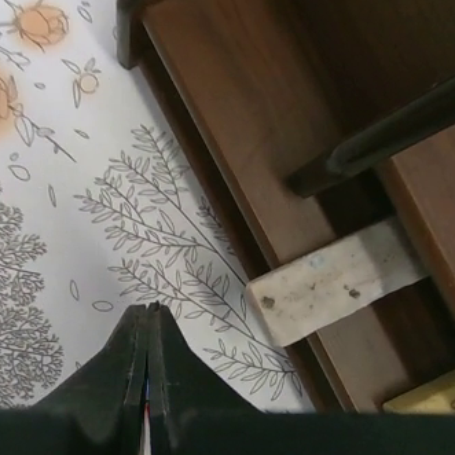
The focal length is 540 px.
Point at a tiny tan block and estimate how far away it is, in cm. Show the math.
Position in the image: (327, 283)
Edges: (319, 249), (351, 313)
Apparent size = √((351 − 319)² + (313 − 249)²) = 72 px
True size ≈ 2.0 cm
Distance from the camera = focal length × true size ÷ apparent size = 540 × 2.0 ÷ 72 = 15.0 cm
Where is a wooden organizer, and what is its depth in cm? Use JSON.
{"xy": [276, 29], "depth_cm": 17.0}
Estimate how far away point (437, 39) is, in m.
0.12
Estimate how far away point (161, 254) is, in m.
0.21
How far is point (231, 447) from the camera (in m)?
0.03
